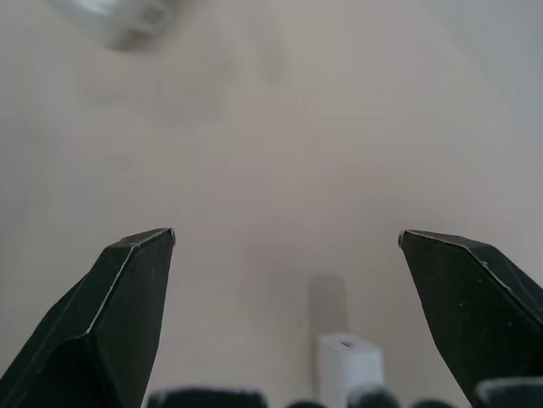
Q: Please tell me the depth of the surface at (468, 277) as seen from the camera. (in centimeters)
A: 7.4
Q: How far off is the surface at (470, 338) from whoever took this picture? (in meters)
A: 0.074
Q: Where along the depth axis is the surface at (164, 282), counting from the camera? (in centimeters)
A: 9.7
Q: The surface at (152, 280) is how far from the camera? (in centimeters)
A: 8.5
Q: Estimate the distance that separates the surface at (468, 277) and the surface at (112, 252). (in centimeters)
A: 7.0
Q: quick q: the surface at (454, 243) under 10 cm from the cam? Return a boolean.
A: True
